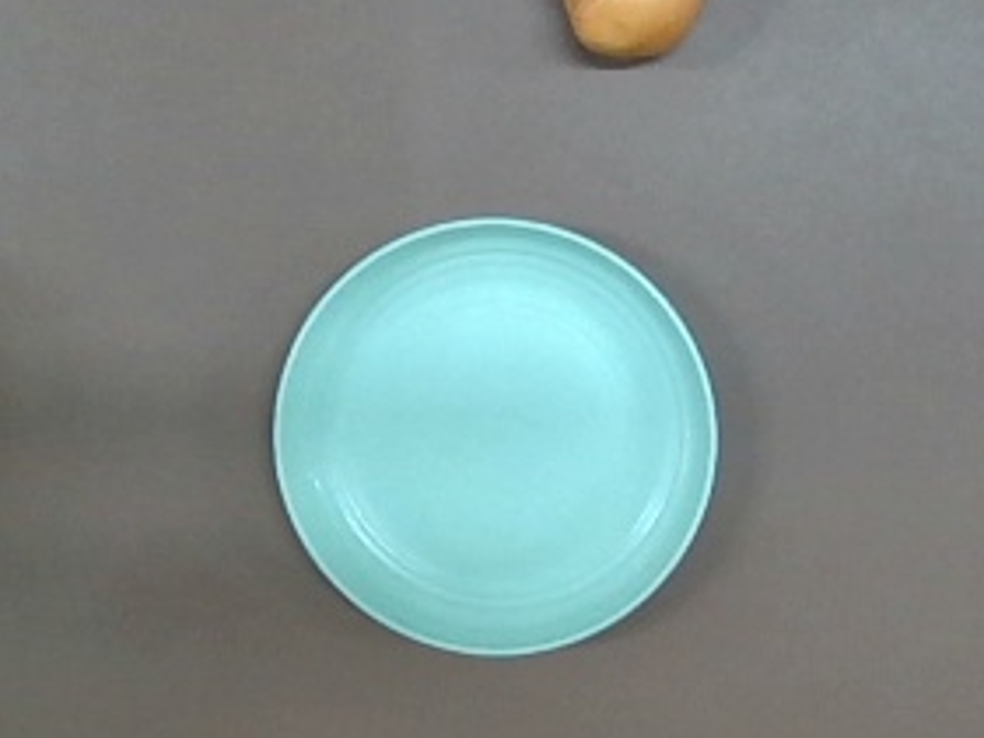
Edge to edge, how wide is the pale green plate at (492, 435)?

7.8 inches

